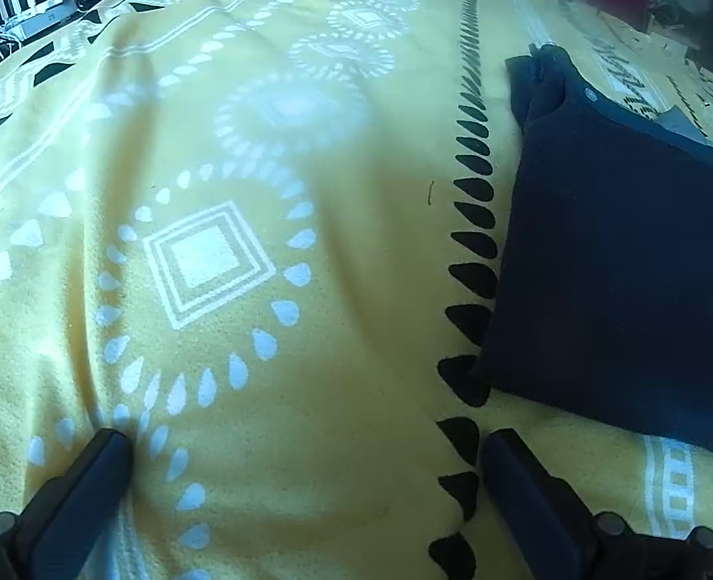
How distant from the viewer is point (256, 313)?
0.112 meters

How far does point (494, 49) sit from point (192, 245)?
0.329 meters

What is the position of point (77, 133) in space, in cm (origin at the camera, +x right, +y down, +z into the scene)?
(-13.4, -8.3, 16.0)

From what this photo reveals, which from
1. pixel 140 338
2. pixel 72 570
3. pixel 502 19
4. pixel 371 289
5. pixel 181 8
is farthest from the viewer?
pixel 502 19

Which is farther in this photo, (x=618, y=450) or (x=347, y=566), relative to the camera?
(x=618, y=450)

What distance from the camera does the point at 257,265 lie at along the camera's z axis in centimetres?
12.2

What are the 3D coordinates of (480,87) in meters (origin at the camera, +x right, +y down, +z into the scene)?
(0.086, -0.136, 0.244)

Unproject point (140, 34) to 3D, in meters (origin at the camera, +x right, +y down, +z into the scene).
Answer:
(-0.163, -0.212, 0.251)

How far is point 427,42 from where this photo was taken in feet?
0.934

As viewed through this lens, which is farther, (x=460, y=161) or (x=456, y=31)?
(x=456, y=31)

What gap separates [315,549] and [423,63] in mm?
281

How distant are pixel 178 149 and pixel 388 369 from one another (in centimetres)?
12.3

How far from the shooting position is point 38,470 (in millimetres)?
73

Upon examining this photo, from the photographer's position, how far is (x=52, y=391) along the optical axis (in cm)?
8.7

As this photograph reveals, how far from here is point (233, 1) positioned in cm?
31.6

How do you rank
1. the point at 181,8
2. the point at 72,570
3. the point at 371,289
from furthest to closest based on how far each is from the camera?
the point at 181,8 → the point at 371,289 → the point at 72,570

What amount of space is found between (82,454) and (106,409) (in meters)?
0.017

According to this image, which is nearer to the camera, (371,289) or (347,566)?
(347,566)

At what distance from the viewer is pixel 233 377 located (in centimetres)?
10.0

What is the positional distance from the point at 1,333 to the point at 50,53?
0.295 m

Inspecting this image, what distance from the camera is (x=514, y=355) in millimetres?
115

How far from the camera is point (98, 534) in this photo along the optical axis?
65 millimetres

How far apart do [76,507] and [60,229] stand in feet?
0.345
